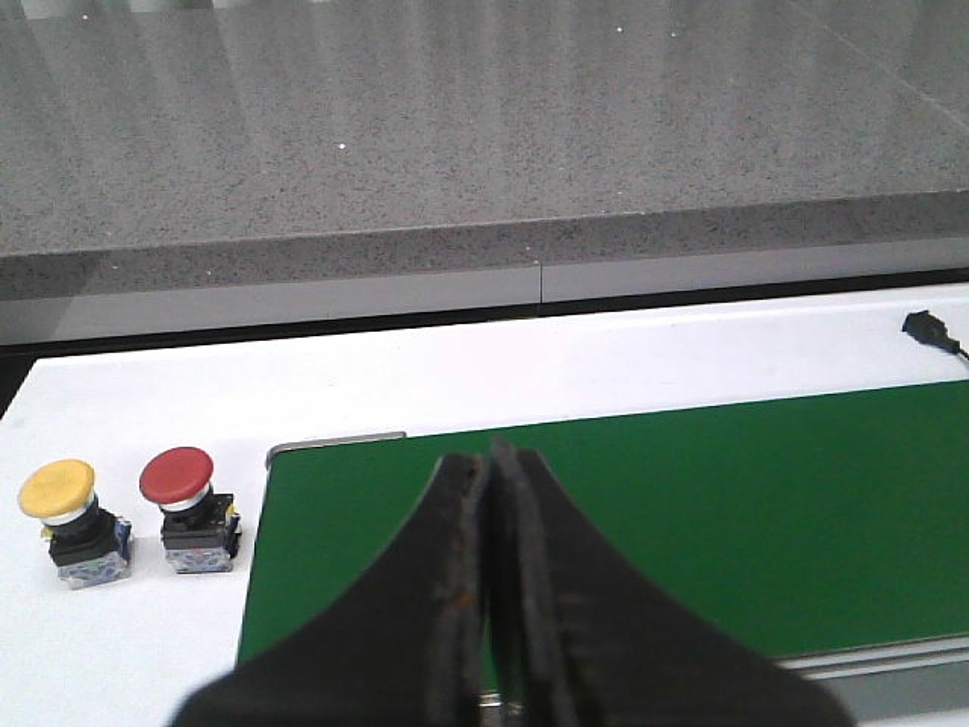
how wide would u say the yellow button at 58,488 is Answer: ~3.7 centimeters
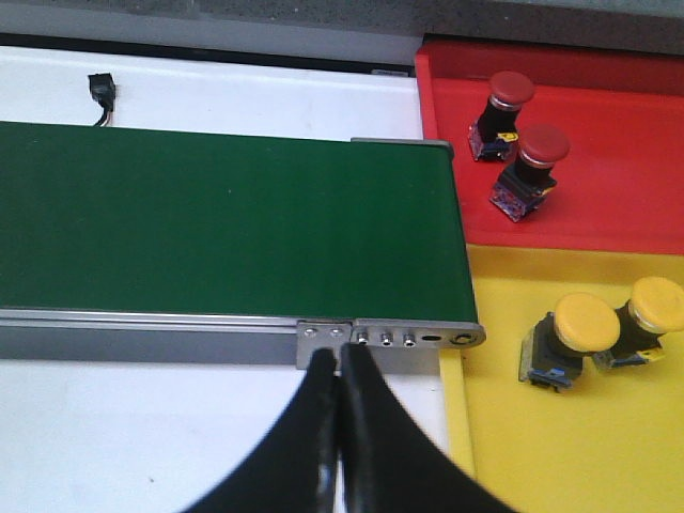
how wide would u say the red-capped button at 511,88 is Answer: ~3.5 centimeters
